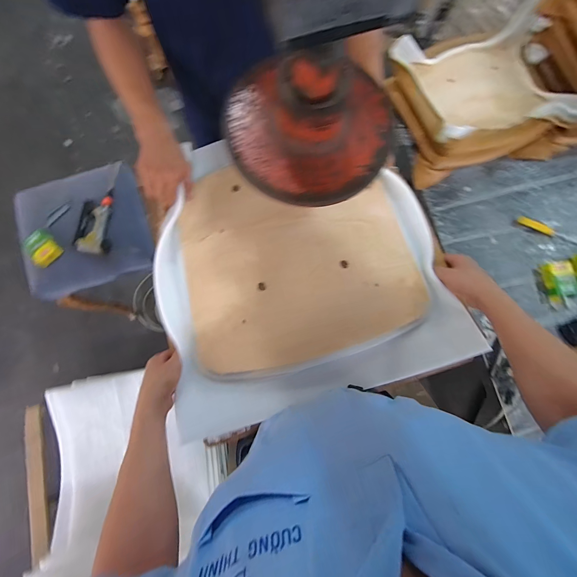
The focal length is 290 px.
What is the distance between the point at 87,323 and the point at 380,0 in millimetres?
1953

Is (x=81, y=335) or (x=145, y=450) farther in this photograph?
(x=81, y=335)

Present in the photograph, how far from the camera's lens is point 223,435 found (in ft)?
2.046

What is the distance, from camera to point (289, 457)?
286mm

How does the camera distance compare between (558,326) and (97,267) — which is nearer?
(558,326)

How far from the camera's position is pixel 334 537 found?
0.642 ft

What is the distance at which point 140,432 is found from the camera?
444mm

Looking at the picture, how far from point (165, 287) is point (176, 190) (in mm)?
194

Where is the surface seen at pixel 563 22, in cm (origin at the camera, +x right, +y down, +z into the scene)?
(92.9, -89.7, 96.5)

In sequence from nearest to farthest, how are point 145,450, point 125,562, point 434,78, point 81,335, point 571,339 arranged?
point 125,562 < point 145,450 < point 571,339 < point 434,78 < point 81,335

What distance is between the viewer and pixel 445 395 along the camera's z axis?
149.5 centimetres

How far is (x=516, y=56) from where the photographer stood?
102.9 centimetres

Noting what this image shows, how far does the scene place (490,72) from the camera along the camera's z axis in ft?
3.290

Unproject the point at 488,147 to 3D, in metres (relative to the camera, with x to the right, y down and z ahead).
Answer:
(0.693, -0.487, 0.989)

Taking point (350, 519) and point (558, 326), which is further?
point (558, 326)

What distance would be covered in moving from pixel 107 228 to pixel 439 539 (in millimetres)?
1237

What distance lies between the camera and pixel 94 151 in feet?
6.672

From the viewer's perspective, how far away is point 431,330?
22.31 inches

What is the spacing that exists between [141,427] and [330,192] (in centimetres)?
45.1

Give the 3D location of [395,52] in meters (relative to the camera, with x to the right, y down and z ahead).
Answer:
(0.370, -0.815, 0.986)

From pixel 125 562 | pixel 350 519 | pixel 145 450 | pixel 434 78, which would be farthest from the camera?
pixel 434 78

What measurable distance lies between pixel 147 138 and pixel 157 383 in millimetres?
445

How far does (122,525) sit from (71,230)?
1040mm
